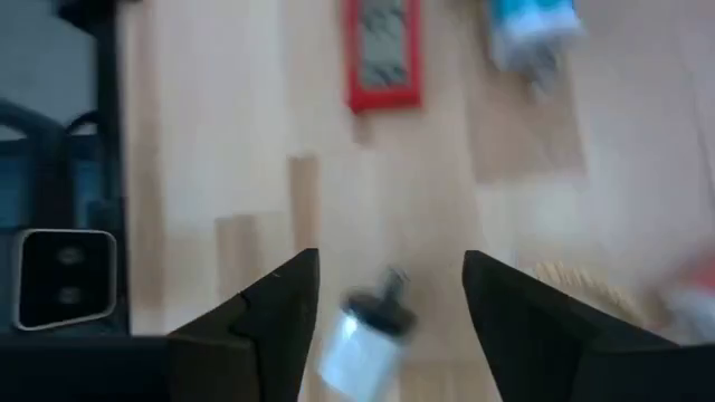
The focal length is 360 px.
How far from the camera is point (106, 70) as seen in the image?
0.212 meters

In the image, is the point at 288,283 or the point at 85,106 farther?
the point at 85,106

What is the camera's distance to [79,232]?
173mm

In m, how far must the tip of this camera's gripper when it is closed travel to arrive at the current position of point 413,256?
0.058

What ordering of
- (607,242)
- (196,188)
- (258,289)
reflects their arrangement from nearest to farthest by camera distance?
1. (258,289)
2. (607,242)
3. (196,188)

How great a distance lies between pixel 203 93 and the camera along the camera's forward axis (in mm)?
196

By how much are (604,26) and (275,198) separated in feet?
0.549

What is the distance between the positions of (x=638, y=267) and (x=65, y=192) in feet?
0.857

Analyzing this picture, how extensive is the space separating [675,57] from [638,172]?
5.0cm

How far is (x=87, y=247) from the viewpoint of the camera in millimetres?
176

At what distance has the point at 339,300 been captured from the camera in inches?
6.70

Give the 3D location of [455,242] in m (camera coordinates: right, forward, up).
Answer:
(0.043, 0.161, -0.017)

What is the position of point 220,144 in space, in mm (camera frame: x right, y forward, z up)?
(-73, 191, 31)

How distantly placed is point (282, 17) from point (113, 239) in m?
0.147

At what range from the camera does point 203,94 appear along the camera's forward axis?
0.196 m

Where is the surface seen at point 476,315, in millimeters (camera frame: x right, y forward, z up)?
(31, 96, -30)

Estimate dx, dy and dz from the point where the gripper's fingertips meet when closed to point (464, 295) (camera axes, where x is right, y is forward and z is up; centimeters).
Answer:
(3.6, 4.9, -2.1)

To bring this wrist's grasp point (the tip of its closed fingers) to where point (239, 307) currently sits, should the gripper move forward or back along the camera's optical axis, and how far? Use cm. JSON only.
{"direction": "back", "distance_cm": 4.0}

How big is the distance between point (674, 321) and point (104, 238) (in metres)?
0.258

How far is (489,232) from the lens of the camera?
15.9 cm

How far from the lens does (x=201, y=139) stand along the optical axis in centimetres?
19.4

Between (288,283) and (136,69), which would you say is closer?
(288,283)

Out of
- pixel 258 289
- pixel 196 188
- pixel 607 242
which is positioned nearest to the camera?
pixel 258 289

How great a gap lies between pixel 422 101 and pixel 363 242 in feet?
0.236

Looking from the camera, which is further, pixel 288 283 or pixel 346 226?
pixel 346 226

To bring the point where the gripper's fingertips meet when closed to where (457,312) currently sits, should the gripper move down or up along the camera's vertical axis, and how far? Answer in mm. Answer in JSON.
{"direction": "down", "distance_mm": 29}

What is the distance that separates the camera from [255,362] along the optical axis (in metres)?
0.059
